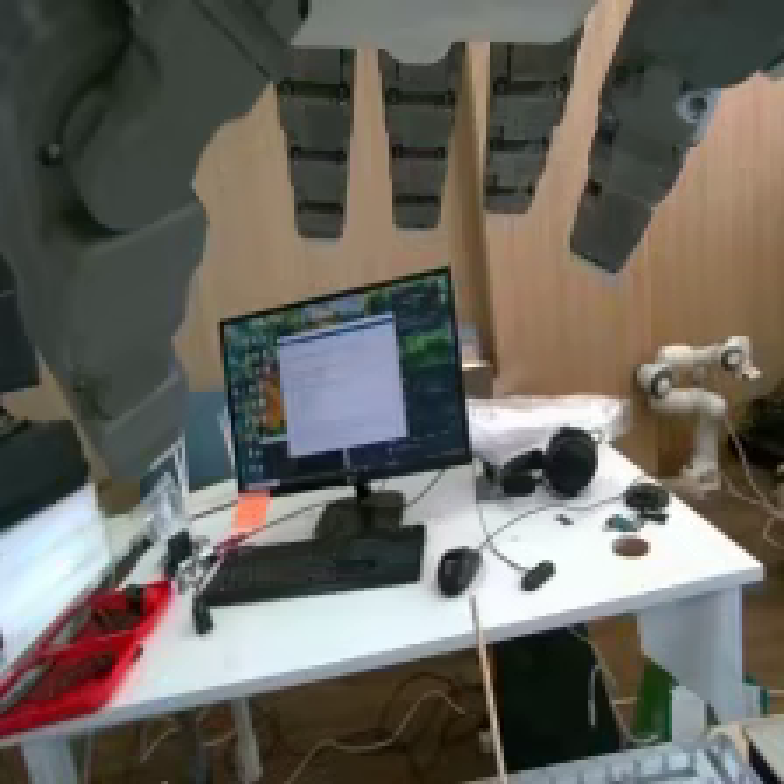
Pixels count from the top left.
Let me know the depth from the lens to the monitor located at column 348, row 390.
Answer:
42.3 inches
